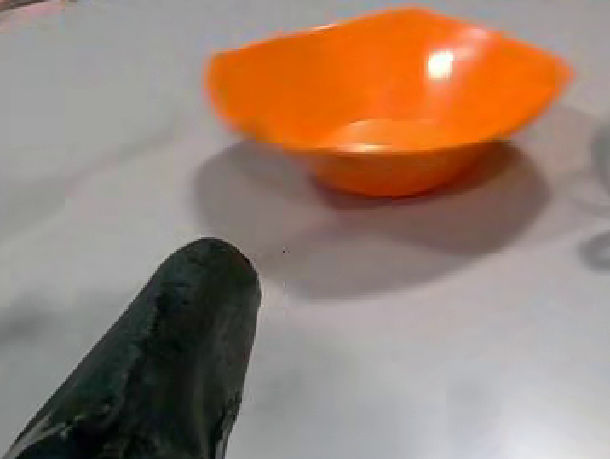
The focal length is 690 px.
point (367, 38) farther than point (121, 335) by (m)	0.373
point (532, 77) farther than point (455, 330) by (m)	0.076
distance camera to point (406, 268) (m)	0.331
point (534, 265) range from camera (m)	0.322
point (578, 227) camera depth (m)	0.340
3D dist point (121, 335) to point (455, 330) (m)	0.237
